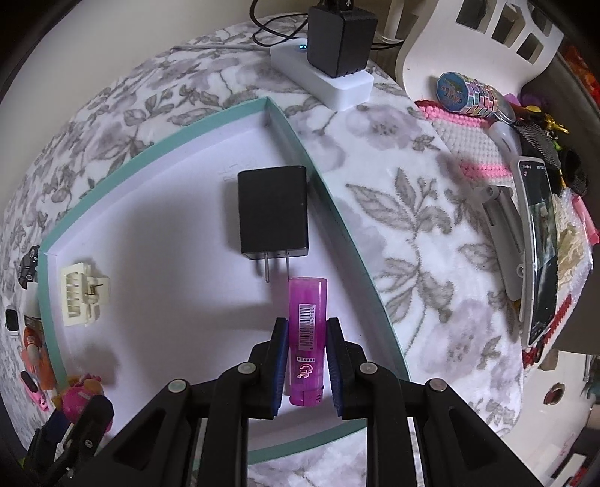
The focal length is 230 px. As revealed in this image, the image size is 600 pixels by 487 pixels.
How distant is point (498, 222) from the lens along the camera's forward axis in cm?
16.1

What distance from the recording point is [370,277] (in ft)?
0.385

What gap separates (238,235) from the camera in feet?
0.494

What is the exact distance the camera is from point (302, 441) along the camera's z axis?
0.110m

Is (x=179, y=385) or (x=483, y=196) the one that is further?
(x=483, y=196)

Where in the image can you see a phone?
(538, 247)

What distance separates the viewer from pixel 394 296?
0.146 m

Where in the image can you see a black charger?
[339, 36]

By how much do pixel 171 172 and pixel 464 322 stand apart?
0.264 metres

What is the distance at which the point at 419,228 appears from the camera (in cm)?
15.5

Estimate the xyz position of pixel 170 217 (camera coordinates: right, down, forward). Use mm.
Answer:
(-101, -35, 153)

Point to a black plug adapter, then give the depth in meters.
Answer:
[273,211], 0.123 meters

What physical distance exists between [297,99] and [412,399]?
234 millimetres

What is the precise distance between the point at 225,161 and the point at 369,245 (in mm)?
126

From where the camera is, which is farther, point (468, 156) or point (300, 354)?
point (468, 156)

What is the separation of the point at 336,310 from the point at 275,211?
0.071 meters

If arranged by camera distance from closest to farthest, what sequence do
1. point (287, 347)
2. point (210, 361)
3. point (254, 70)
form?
point (287, 347) < point (210, 361) < point (254, 70)

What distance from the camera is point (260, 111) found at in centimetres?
15.1

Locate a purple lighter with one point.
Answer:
[306,337]

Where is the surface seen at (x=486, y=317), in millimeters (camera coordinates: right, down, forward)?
(151, 44, 143)

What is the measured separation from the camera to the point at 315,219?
15.1 cm
